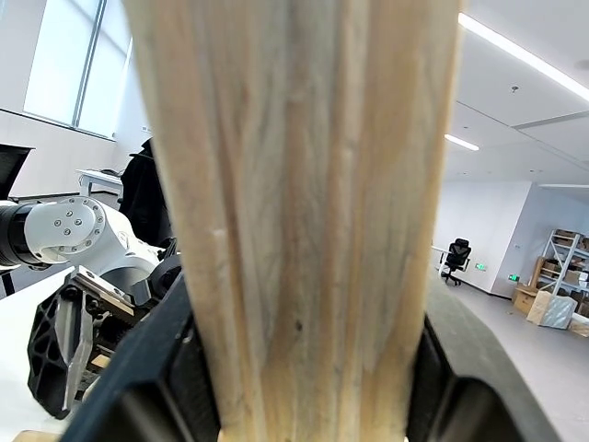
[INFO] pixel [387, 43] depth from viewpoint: 0.05 m
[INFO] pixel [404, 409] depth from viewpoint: 0.06 m
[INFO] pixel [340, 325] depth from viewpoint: 0.06 m
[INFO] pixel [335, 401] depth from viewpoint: 0.07 m
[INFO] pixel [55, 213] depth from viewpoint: 0.27 m
